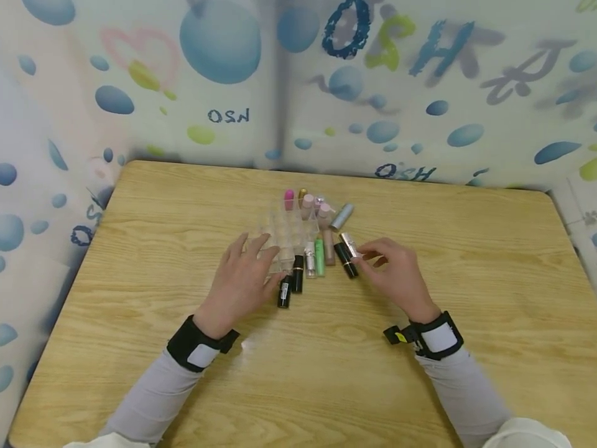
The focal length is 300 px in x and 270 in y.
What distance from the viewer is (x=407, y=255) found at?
48.0cm

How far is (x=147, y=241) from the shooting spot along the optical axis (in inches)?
22.73

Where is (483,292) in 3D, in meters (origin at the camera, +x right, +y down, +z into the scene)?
(0.357, 0.146, 0.598)

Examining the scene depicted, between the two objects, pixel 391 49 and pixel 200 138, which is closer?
pixel 391 49

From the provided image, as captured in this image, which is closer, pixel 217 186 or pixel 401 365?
pixel 401 365

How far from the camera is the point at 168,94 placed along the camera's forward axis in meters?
0.51

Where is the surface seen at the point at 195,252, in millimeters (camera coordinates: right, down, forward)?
(-206, 62, 573)

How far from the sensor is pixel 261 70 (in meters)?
0.47

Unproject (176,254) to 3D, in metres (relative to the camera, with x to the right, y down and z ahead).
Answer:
(-0.242, 0.067, 0.569)

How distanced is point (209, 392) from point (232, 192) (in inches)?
16.51

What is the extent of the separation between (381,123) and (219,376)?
22.39 inches

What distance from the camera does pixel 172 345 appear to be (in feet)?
1.25

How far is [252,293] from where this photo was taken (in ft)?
1.35

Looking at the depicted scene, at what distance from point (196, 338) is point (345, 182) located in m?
0.48

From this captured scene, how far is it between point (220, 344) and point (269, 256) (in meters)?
0.15

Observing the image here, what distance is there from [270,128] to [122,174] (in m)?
0.36

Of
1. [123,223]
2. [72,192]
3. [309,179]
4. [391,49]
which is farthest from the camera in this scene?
[309,179]

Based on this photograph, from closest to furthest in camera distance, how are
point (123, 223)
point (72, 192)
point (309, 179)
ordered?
point (72, 192), point (123, 223), point (309, 179)

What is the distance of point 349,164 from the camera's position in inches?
26.69

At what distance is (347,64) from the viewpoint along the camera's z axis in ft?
1.54

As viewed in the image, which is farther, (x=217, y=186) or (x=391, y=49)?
(x=217, y=186)

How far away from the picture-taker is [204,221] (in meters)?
0.61

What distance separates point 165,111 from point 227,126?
0.12 metres
